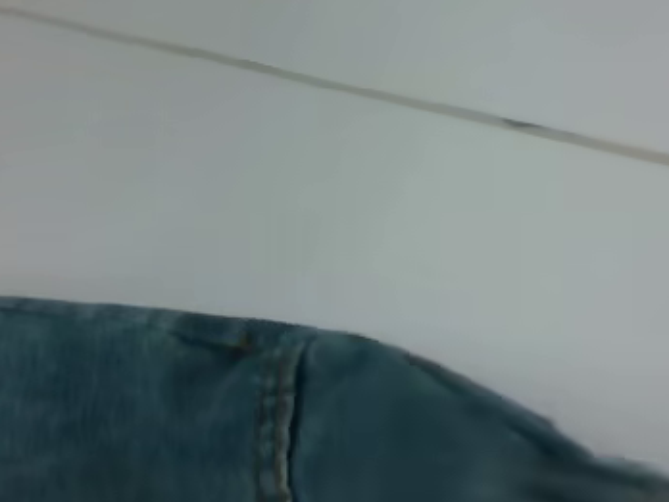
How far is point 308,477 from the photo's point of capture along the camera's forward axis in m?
0.299

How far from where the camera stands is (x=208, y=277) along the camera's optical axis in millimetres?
383

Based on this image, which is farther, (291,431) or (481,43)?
(481,43)

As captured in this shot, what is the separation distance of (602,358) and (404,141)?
113 millimetres

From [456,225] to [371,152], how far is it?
0.047m

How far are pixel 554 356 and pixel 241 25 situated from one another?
203mm

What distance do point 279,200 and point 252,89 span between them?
62mm

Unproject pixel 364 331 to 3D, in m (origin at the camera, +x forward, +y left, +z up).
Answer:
(0.361, -0.009, -0.025)

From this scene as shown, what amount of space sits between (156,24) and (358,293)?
172mm

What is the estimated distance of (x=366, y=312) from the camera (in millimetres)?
366

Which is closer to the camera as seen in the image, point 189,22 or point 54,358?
point 54,358

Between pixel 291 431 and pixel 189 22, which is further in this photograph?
pixel 189 22

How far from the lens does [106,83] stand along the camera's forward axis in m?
0.457

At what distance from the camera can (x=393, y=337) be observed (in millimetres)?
358

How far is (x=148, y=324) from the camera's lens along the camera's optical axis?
0.340 metres

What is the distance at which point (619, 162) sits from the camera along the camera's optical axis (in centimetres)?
39.4

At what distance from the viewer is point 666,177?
0.387 meters

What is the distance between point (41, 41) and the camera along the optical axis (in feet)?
1.578

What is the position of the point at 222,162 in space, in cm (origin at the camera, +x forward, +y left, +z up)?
(41.9, 4.1, 3.2)

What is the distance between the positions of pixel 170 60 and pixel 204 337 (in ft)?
0.537

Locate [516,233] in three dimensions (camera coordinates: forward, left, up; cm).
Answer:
(37.9, -5.9, 0.6)
